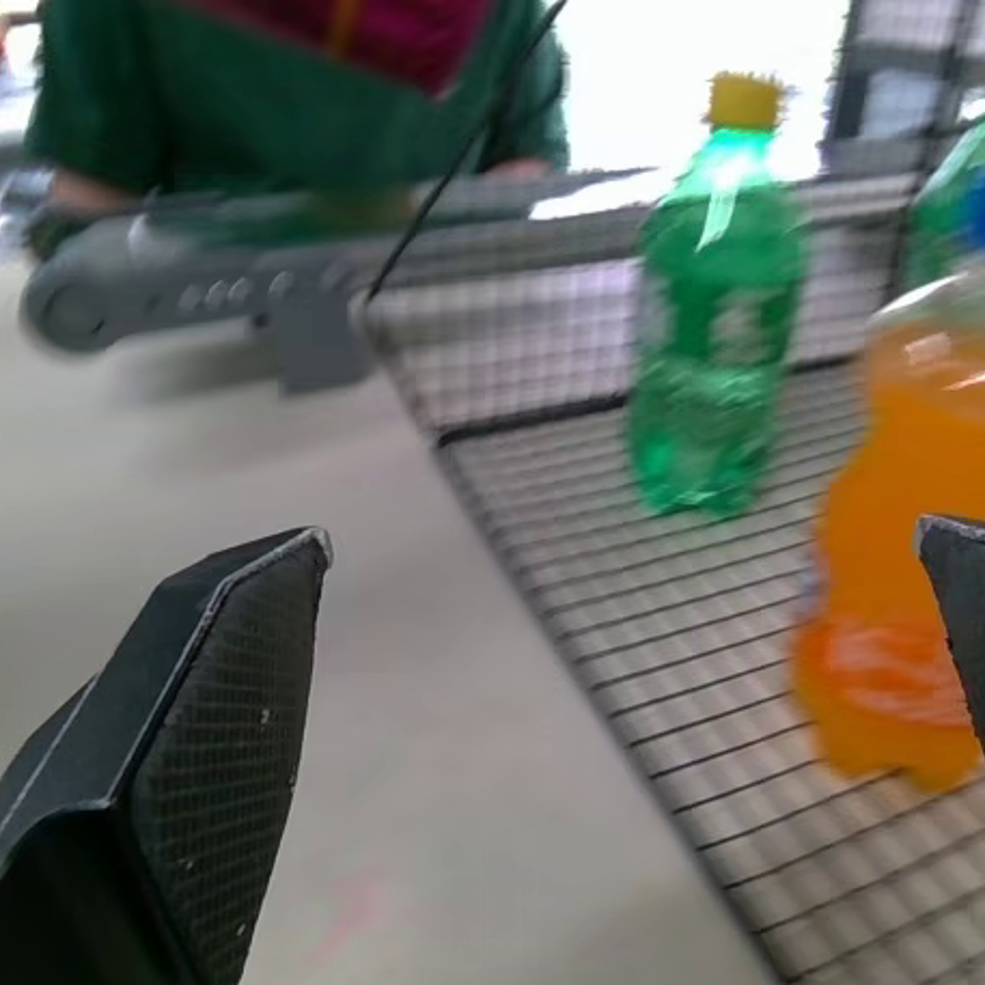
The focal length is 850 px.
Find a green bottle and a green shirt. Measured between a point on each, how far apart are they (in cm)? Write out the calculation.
Green bottle: at (723, 242), depth ≈ 29.4 cm
Green shirt: at (169, 98), depth ≈ 78.4 cm
Offset in the image plane ≈ 50.5 cm
Depth offset = 78.4 - 29.4 = 49.0 cm
Straight-line distance = √(offset in the image plane² + depth offset²) = √(50.5² + 49.0²) = 70.4 cm
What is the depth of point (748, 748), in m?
0.25
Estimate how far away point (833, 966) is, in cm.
19.7
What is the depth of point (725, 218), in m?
0.29
